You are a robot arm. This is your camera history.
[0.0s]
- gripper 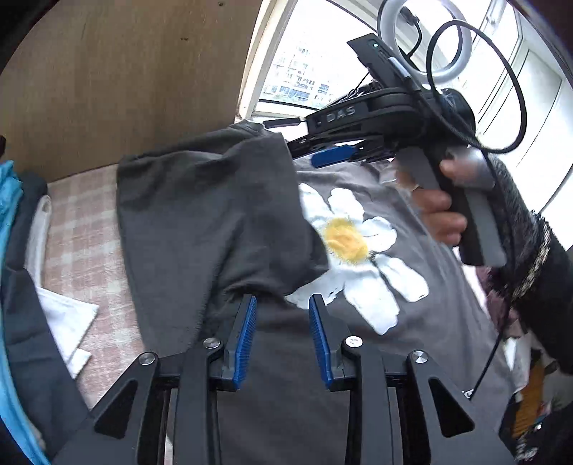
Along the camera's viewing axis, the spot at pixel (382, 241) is 10.8 in out.
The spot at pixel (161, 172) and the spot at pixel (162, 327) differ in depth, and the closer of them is the spot at pixel (162, 327).
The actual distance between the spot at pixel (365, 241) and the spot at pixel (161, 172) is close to 9.8 in.
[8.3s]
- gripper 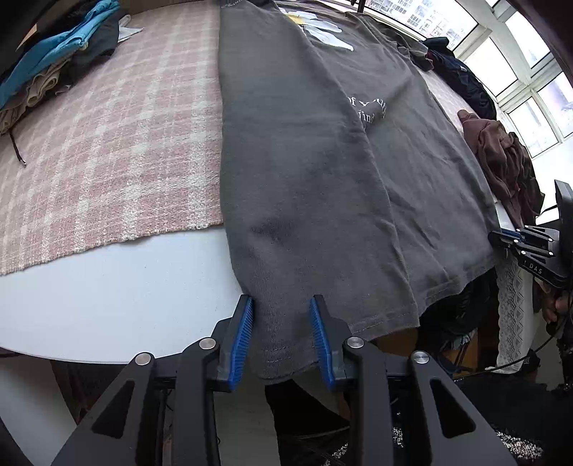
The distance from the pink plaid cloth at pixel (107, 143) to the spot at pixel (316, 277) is 8.0 in.
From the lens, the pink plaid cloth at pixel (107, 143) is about 5.1 in away.
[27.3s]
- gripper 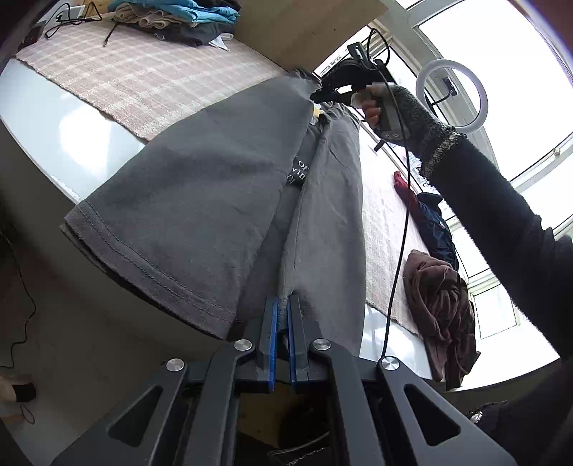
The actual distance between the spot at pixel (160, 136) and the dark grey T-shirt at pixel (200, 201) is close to 2.6 in.
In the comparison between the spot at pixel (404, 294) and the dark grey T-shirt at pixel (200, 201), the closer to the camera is the dark grey T-shirt at pixel (200, 201).
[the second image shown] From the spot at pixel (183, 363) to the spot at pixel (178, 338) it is 2.5 in.
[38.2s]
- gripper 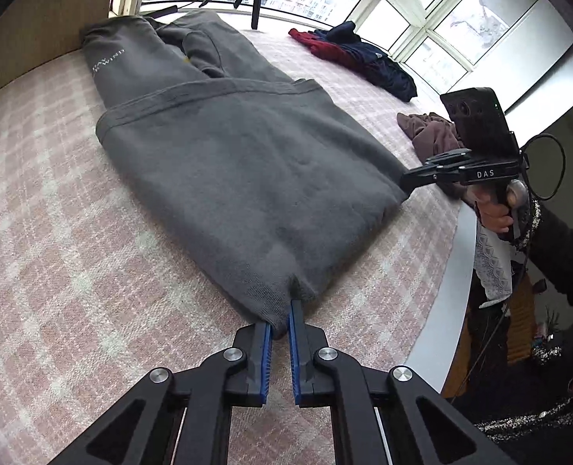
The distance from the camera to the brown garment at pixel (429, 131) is 13.1 in.
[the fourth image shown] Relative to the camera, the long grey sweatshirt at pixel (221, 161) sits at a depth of 6.0 in.
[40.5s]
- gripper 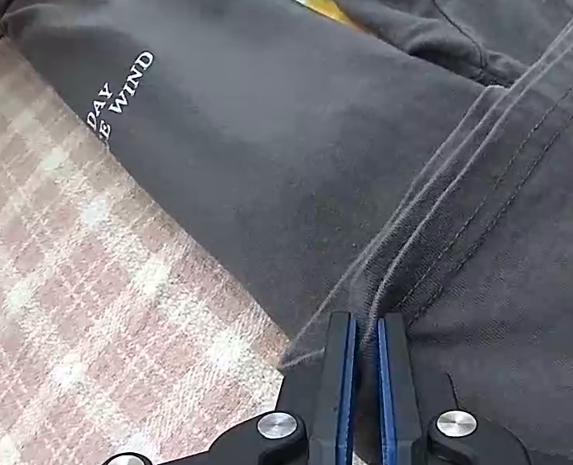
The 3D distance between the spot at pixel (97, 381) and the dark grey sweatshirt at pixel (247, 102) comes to 4.5 in.
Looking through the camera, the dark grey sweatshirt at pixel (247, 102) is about 6.8 in away.
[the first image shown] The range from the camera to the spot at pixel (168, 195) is 7.6 in.
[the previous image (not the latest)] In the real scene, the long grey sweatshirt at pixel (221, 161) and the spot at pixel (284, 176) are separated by 1.8 in, point to point.
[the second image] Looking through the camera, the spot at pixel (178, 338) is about 4.6 in away.
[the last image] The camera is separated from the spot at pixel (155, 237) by 7.0 in.
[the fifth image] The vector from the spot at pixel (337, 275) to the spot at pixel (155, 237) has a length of 2.9 in.
